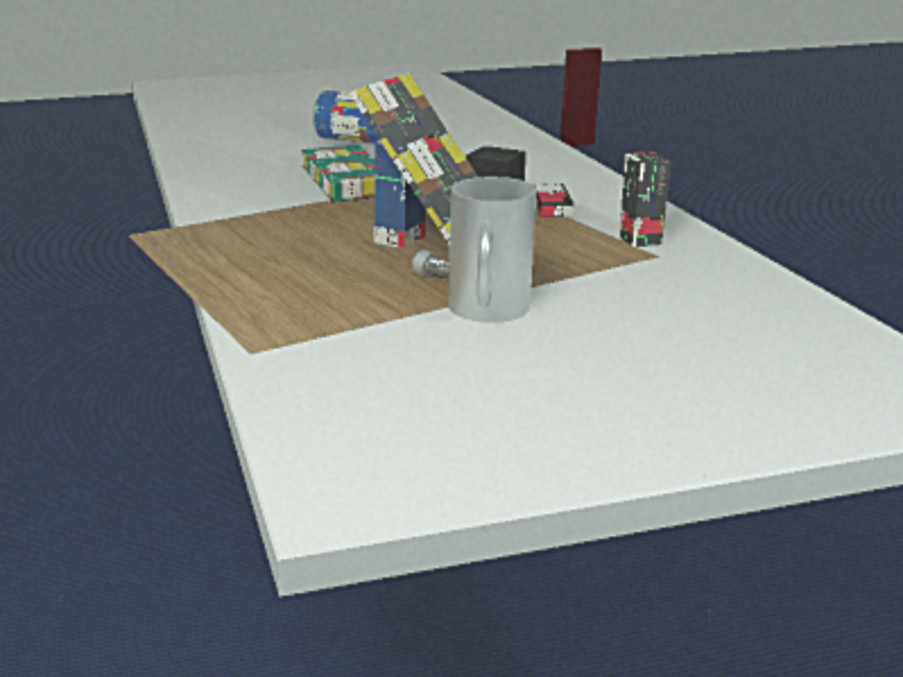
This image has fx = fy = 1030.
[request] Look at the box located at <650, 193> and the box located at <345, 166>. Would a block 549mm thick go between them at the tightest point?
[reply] no
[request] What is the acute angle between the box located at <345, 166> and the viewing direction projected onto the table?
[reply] 21 degrees
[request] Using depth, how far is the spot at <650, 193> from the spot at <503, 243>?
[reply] 246mm
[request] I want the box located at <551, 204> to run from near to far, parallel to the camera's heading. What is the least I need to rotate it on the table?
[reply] 4 degrees
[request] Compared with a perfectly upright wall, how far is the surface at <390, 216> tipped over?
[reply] 0 degrees
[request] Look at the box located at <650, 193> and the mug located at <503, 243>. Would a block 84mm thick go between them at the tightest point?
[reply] yes
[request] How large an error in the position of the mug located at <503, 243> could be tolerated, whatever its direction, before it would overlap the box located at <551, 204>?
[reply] 221mm
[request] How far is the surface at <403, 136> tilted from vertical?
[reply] 40 degrees
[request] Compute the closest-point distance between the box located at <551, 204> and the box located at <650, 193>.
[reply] 75mm
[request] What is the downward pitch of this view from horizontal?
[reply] 25 degrees
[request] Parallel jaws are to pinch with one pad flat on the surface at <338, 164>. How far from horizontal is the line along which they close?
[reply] 90 degrees
